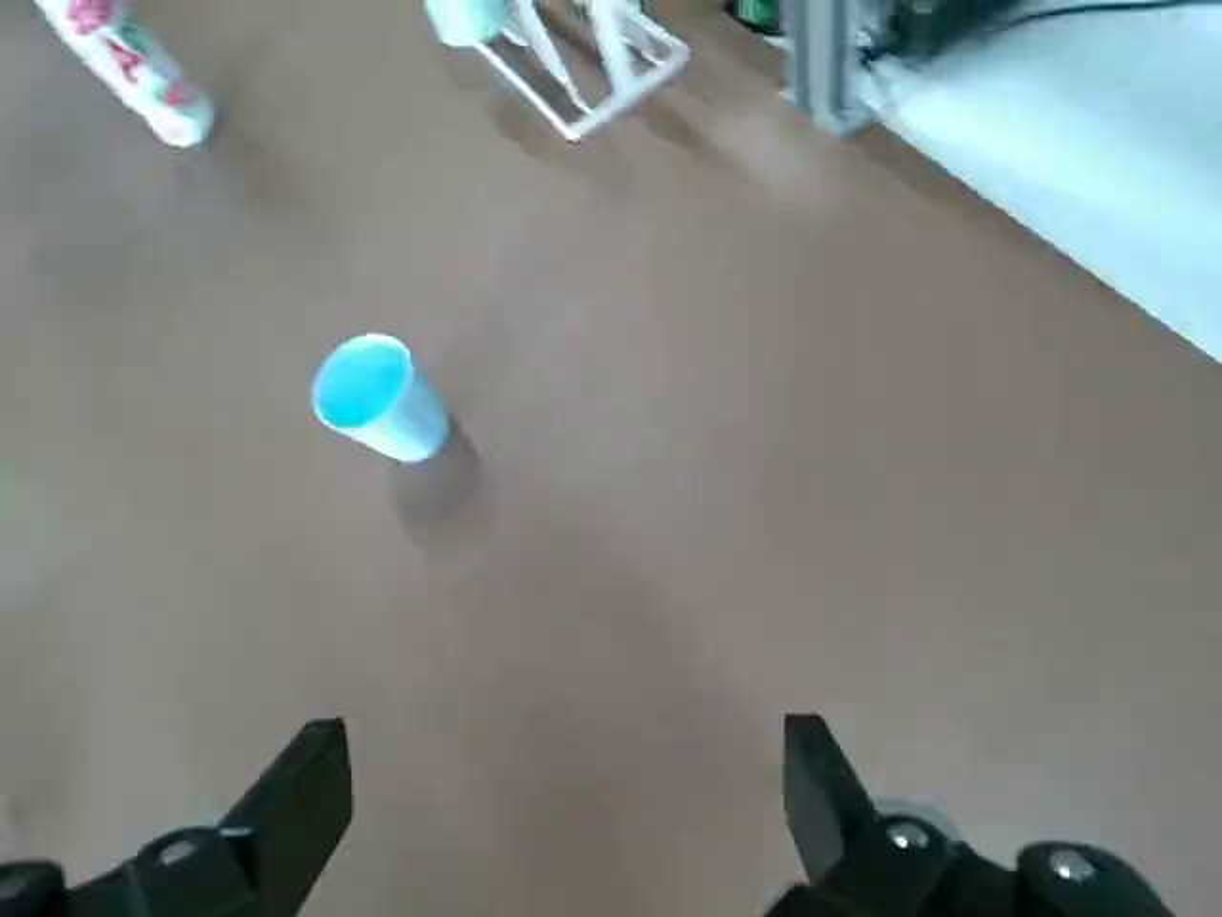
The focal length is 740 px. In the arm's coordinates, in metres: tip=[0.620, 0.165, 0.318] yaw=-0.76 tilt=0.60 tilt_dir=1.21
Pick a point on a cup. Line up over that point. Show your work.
Cup: at (401, 411)
Going straight down, the gripper lands at: (740, 771)
Error right in the picture: about -0.208 m
Error up in the picture: about 0.231 m
Picture right, in the arm's axes = (cos(yaw), sin(yaw)) = (cos(-0.76), sin(-0.76)) = (0.725, -0.689)
Picture up, in the arm's axes = (-sin(yaw), cos(yaw)) = (0.689, 0.725)
Move = error right * picture right + error up * picture up = -0.208 * (0.725, -0.689) + 0.231 * (0.689, 0.725) = (0.008, 0.311) m
New position = tip + move = (0.620, 0.165) + (0.008, 0.311) = (0.628, 0.476) m
Distance to move = sqrt(0.008^2 + 0.311^2) = 0.311 m
Already lined up (within 0.02 m)? 0.311 >= 0.02, so no
